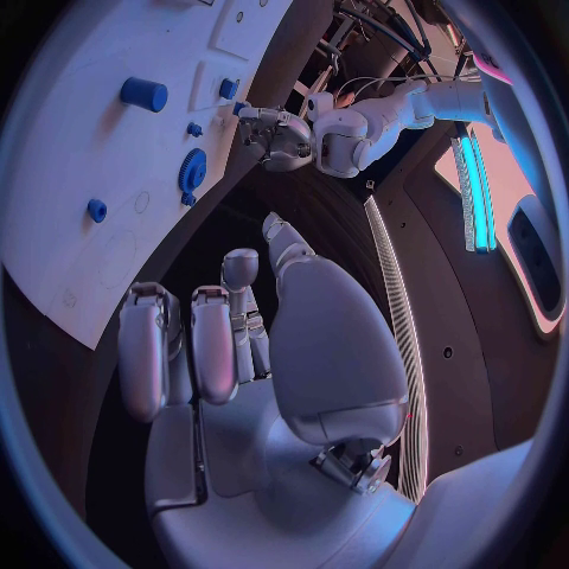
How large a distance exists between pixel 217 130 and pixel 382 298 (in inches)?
72.06

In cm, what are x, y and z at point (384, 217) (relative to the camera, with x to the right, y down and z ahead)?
(175.0, -89.8, 226.0)

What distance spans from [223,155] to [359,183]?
3324mm

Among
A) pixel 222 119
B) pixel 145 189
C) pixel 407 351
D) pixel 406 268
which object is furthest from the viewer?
pixel 406 268

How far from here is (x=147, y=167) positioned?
12.3cm

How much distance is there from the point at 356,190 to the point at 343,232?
6.115 ft

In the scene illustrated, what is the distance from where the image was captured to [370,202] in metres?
2.765

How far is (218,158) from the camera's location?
28.8 cm

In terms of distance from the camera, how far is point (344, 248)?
1.432 m

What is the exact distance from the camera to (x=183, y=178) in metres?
0.192

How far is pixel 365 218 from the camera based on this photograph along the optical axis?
2.504m

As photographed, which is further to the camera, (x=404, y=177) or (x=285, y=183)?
(x=404, y=177)

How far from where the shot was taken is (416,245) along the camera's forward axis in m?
1.505

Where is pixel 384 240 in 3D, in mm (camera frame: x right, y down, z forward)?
(1568, -535, 2071)

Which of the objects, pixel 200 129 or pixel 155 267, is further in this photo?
pixel 155 267

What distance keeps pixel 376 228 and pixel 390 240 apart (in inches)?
17.16

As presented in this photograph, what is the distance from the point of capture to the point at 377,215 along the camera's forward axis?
2.452 meters

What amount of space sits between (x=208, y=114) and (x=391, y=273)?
218.8cm

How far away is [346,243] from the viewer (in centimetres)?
151.6

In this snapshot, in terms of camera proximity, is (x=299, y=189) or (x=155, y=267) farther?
(x=299, y=189)

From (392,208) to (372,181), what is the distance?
0.914 meters

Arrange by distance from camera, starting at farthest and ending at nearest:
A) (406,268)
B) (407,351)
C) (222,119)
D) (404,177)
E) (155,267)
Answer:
1. (404,177)
2. (406,268)
3. (407,351)
4. (155,267)
5. (222,119)

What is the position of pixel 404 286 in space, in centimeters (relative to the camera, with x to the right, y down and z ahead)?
(141.8, 1.5, 149.9)
